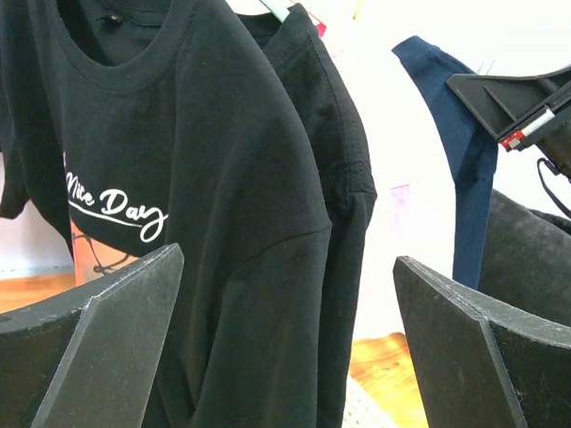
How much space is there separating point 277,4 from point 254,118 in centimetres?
10.3

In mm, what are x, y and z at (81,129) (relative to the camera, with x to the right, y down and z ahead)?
(-163, -68, 292)

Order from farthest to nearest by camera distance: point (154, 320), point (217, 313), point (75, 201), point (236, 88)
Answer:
point (75, 201), point (217, 313), point (236, 88), point (154, 320)

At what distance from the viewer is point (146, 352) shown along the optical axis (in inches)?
4.55

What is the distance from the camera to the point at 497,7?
31.46 inches

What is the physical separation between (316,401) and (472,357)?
15.8 centimetres

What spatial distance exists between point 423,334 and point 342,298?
0.370 ft

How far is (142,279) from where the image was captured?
111mm

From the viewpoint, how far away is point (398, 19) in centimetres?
70.0

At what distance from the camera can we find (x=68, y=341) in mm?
75

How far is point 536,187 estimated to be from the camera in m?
0.796

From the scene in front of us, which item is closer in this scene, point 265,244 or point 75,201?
point 265,244

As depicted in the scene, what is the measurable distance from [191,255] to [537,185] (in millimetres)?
825

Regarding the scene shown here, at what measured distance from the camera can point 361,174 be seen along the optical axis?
9.01 inches

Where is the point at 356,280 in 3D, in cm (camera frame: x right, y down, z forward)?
(4.5, 4.2, 22.9)

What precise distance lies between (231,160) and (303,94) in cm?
6.6

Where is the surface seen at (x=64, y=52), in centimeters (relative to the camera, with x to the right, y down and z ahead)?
(-17.3, -12.7, 28.5)

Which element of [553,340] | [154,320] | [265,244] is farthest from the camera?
[265,244]

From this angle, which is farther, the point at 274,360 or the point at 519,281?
the point at 519,281

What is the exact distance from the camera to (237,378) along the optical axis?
0.850 ft

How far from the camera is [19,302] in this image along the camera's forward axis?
55.8 centimetres

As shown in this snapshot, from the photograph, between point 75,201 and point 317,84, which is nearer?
point 317,84

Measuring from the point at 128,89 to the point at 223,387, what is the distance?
222 mm
